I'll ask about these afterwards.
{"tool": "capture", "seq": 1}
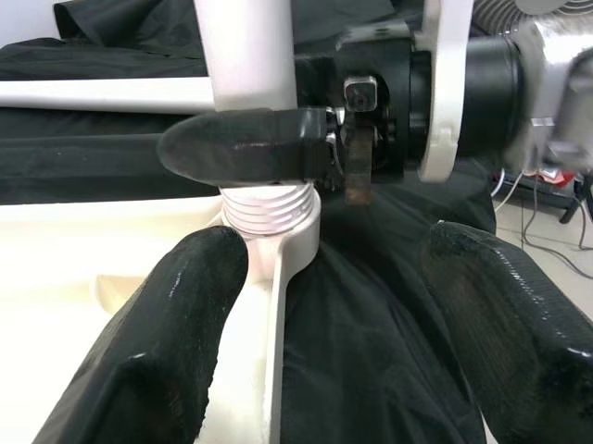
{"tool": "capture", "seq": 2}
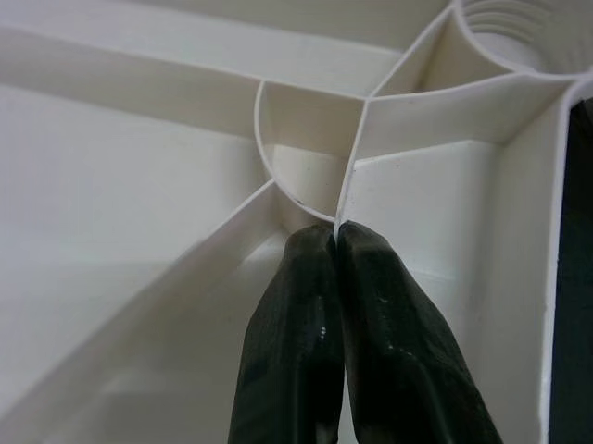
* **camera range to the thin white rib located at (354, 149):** 11.9 cm
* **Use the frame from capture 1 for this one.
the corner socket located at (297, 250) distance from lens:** 19.2 cm
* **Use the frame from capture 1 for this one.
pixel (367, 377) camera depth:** 16.6 cm
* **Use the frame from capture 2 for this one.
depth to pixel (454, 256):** 11.7 cm
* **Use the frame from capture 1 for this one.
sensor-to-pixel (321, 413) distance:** 15.4 cm
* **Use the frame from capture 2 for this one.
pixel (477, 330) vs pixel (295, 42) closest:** pixel (477, 330)
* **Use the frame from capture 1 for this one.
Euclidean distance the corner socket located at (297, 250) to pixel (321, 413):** 7.5 cm
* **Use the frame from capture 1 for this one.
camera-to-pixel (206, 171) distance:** 13.9 cm
